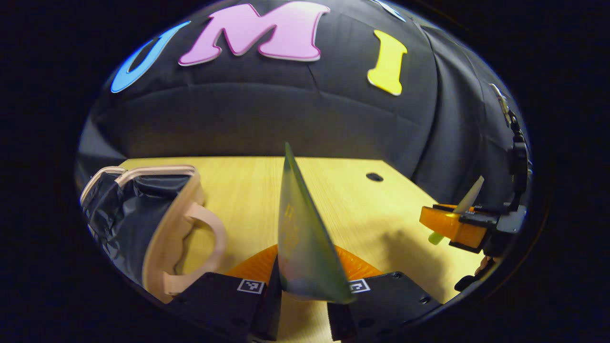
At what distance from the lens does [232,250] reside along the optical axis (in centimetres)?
17.0

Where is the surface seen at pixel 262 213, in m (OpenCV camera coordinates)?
(-0.072, 0.077, 0.250)

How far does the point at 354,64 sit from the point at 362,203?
0.414m

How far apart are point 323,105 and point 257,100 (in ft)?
0.574

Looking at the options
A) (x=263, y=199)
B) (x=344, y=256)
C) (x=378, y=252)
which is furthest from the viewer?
(x=263, y=199)

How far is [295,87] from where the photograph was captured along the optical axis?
1.059 feet

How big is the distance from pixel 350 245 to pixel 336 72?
1.443ft

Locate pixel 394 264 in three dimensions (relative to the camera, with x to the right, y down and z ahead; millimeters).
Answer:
(138, 154, 163)

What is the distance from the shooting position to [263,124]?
1.240 feet

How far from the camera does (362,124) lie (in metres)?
0.428

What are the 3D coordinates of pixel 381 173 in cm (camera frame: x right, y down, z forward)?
(24.6, -0.4, 44.4)

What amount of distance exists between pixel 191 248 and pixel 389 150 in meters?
0.648

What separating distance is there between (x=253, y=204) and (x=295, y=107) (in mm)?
285

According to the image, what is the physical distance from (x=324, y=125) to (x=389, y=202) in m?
0.290

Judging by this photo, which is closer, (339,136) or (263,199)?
(263,199)

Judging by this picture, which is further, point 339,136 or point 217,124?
point 339,136

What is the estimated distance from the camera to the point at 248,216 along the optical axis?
240 millimetres

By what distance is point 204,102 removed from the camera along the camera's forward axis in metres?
0.288

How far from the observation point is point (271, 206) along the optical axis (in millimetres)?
270

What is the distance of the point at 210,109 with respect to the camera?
0.307 meters

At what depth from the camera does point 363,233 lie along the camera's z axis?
22.7 centimetres

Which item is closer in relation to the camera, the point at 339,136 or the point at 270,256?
the point at 270,256

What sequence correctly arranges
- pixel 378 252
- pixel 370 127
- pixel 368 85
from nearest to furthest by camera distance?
pixel 378 252 → pixel 368 85 → pixel 370 127
